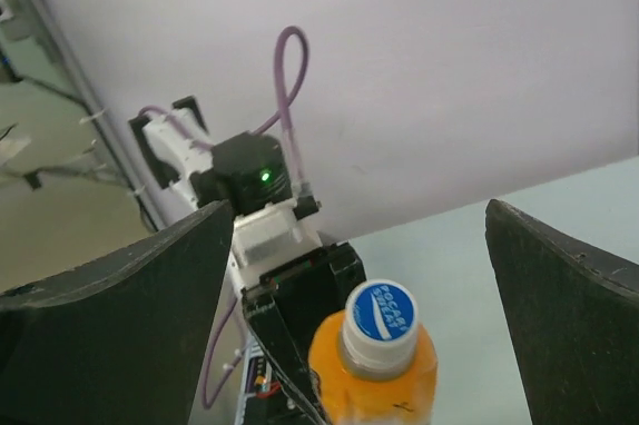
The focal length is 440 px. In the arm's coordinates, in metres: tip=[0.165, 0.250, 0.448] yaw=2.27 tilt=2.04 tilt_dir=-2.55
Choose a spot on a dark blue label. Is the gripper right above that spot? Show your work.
Dark blue label: at (382, 305)
Where the gripper would land: (389, 335)
Error right in the picture: about -0.001 m
Error up in the picture: about 0.011 m
Picture right, in the arm's axes = (cos(yaw), sin(yaw)) = (cos(2.27), sin(2.27)) = (-0.644, 0.765)
Picture up, in the arm's axes = (-sin(yaw), cos(yaw)) = (-0.765, -0.644)
Move = error right * picture right + error up * picture up = -0.001 * (-0.644, 0.765) + 0.011 * (-0.765, -0.644) = (-0.008, -0.008) m
Target = tip + move = (0.165, 0.250) + (-0.008, -0.008) = (0.157, 0.242) m
Distance to move = sqrt((-0.008)^2 + (-0.008)^2) = 0.011 m
Lined up (within 0.02 m)? 0.011 < 0.02, so yes
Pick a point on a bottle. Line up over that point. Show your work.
Bottle: at (372, 352)
Where the gripper would land: (389, 335)
Error right in the picture: about -0.008 m
Error up in the picture: about -0.002 m
Picture right, in the arm's axes = (cos(yaw), sin(yaw)) = (cos(2.27), sin(2.27)) = (-0.644, 0.765)
Picture up, in the arm's axes = (-sin(yaw), cos(yaw)) = (-0.765, -0.644)
Move = error right * picture right + error up * picture up = -0.008 * (-0.644, 0.765) + (-0.002) * (-0.765, -0.644) = (0.007, -0.005) m
Target = tip + move = (0.165, 0.250) + (0.007, -0.005) = (0.172, 0.245) m
Distance to move = sqrt(0.007^2 + (-0.005)^2) = 0.009 m
Lined up before the move (within 0.02 m)? 0.009 < 0.02, so yes
